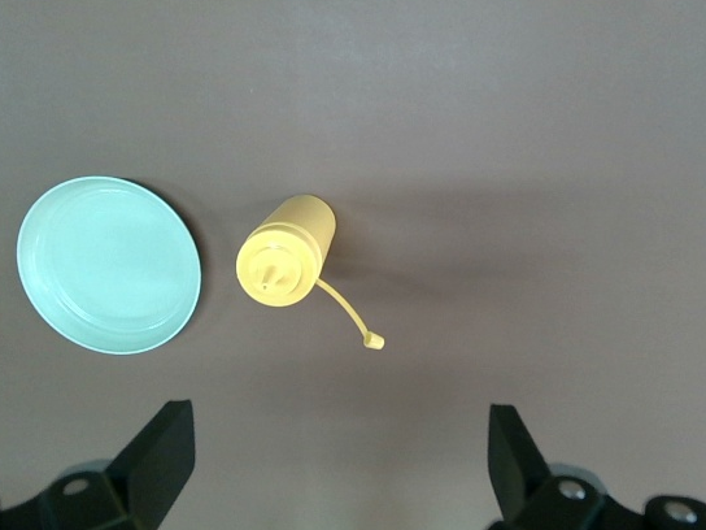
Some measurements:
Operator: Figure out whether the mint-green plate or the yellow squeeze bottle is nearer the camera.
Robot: The yellow squeeze bottle.
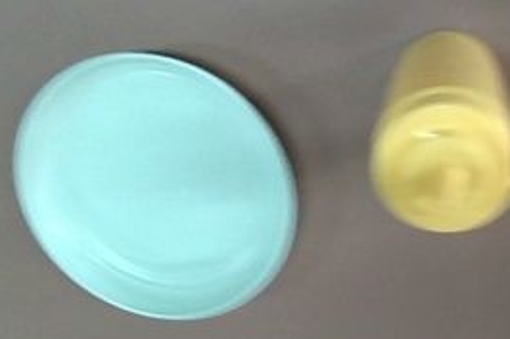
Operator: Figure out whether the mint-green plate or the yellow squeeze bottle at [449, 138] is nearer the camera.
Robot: The yellow squeeze bottle.
